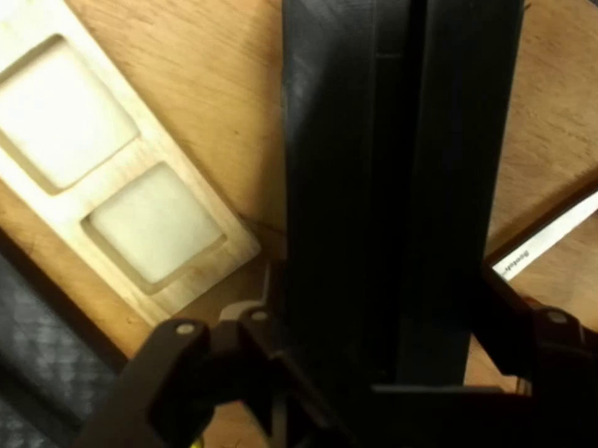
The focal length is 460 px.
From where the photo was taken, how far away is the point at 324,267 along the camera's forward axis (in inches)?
5.73

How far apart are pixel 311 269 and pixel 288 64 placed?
0.203 ft

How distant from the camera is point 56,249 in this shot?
17.5 centimetres

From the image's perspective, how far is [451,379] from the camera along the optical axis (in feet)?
0.534

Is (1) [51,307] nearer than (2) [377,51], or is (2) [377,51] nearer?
(2) [377,51]

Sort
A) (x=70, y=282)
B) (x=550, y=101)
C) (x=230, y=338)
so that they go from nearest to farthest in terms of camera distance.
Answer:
(x=230, y=338) < (x=70, y=282) < (x=550, y=101)

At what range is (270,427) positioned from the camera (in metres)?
0.110

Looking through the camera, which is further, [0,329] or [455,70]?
[0,329]

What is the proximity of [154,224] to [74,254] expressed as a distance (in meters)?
0.033

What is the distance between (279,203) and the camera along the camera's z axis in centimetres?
19.1

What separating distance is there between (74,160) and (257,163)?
0.067 meters

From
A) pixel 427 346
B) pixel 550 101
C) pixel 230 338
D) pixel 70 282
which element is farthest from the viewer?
pixel 550 101

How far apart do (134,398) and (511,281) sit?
0.195m

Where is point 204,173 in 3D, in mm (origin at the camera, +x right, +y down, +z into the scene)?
(-37, -20, 180)

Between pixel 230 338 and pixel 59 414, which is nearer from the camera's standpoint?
pixel 230 338

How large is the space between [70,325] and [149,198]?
5.7 centimetres

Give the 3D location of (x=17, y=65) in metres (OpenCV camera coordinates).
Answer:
(-0.091, -0.051, 0.147)

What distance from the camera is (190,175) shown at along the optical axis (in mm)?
168

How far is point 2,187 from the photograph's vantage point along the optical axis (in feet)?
0.539

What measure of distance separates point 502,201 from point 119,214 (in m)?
0.167

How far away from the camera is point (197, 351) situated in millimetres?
107

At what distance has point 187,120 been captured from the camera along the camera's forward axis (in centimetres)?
17.2

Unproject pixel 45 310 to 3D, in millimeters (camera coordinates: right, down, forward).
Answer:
(-94, 32, 168)
